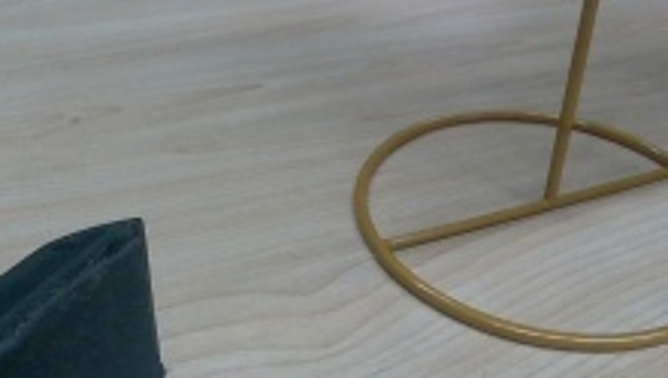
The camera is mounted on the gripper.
In the real scene, pixel (639, 98) and pixel (421, 65) are separated by 0.127m, point to point.
The distance between the lens and pixel (639, 98) is 0.360m.
Pixel (421, 65) has a depth from the camera of 0.391m.
Pixel (581, 125) lies at roughly 0.325m from the camera.
The depth of pixel (131, 122) is 0.331m.
